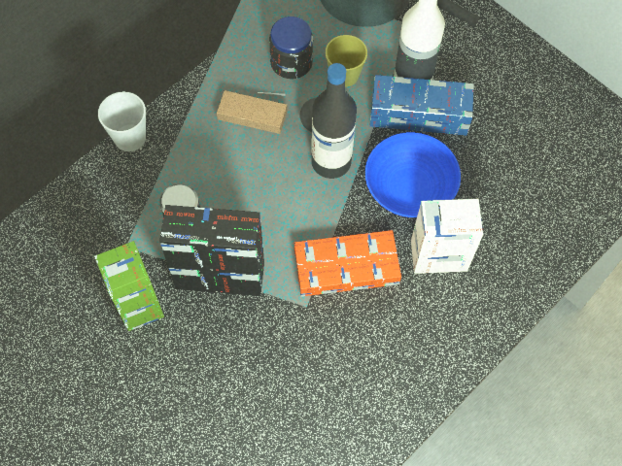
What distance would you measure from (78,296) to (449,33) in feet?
2.938

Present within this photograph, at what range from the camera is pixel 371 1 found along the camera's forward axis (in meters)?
1.857

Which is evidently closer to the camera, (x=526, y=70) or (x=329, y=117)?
(x=329, y=117)

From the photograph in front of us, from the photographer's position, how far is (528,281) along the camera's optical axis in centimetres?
171.5

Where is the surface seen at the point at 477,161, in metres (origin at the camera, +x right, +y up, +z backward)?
(0.316, 0.135, -1.814)

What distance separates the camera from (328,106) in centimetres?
159.7

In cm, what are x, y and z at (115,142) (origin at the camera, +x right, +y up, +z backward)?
(-36.6, 17.0, -178.8)

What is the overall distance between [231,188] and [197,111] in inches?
7.18

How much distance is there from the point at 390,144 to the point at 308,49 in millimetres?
240

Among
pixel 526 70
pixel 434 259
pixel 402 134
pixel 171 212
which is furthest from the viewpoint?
pixel 526 70

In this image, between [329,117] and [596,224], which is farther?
[596,224]

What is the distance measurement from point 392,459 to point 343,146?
1.787 ft

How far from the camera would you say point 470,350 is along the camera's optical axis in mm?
1661

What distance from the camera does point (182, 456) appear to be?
1582 mm

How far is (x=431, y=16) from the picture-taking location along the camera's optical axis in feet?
5.485

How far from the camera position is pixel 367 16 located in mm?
1904

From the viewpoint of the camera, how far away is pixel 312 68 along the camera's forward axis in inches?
74.52
